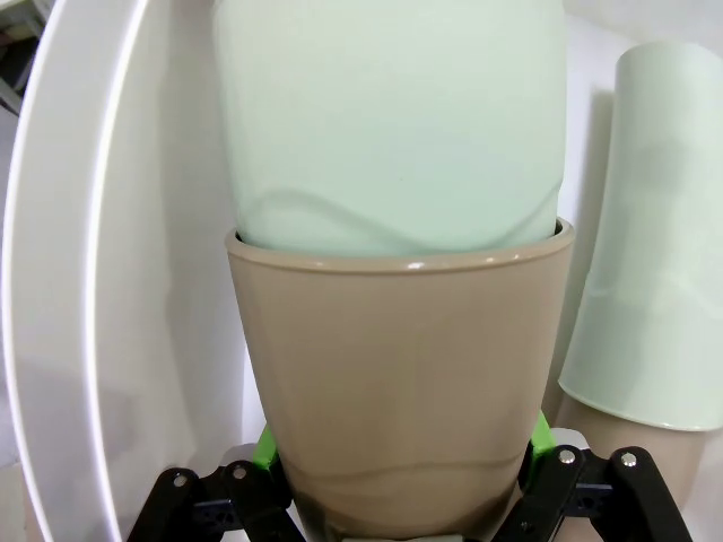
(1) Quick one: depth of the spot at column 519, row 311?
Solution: ~6.7 cm
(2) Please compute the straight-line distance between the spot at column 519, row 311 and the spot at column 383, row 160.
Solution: ~3.4 cm
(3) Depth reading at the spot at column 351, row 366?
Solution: ~6.9 cm
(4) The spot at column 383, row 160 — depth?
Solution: ~6.1 cm
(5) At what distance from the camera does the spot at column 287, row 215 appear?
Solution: ~6.7 cm
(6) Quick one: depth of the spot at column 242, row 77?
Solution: ~6.1 cm
